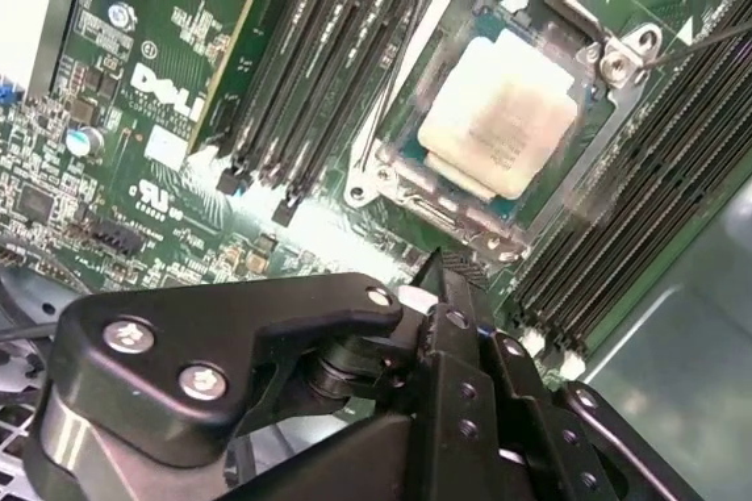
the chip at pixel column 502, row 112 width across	4 centimeters
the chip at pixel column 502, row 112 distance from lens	17 centimeters
